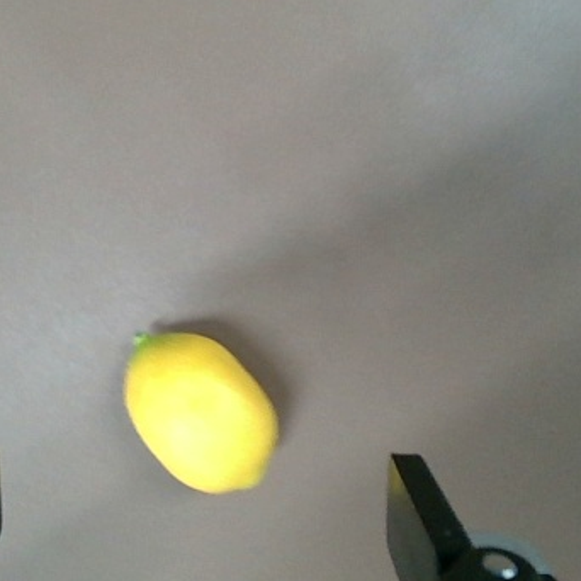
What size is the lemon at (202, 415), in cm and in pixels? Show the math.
Actual size ~ 9.3 cm
Opposite edges: (135, 339), (260, 479)
Apparent size = sqrt((260 - 135)**2 + (479 - 339)**2) = 188 px
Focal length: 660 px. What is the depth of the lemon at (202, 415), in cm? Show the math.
Distance from the camera = focal length * actual size / apparent size = 660 * 9.3 / 188 = 32.6 cm
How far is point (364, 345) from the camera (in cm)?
36.1
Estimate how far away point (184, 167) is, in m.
0.36
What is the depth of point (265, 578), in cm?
36.4
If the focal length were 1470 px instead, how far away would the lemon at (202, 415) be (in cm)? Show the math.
Distance from the camera = focal length * actual size / apparent size = 1470 * 9.3 / 188 = 72.7 cm
